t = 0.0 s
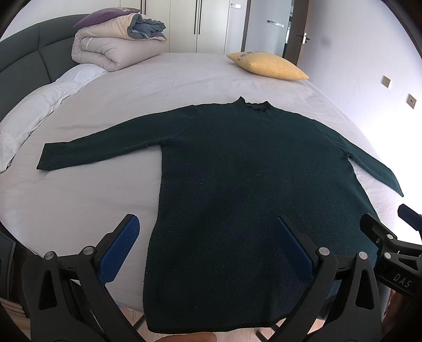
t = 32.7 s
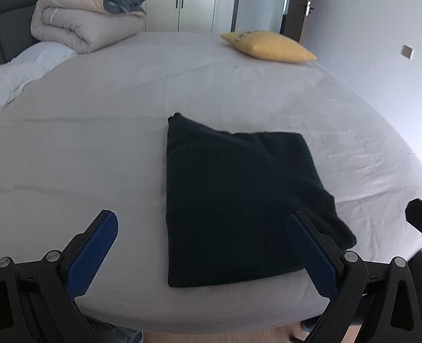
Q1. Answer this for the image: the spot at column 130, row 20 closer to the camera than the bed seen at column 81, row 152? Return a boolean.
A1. false

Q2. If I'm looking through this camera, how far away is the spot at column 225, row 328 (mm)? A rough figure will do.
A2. 194 mm

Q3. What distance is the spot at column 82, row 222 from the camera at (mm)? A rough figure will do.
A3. 261 mm

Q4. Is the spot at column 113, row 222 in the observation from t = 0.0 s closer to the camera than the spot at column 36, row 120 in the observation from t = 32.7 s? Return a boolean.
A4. true

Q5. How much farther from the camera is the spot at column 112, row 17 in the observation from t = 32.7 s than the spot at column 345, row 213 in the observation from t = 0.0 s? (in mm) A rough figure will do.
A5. 577 mm

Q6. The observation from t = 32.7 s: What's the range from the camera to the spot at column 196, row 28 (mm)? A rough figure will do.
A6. 2327 mm

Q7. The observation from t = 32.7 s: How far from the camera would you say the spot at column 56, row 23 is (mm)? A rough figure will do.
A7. 648 mm

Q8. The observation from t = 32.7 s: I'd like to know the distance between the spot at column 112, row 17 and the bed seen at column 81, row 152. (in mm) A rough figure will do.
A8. 988 mm

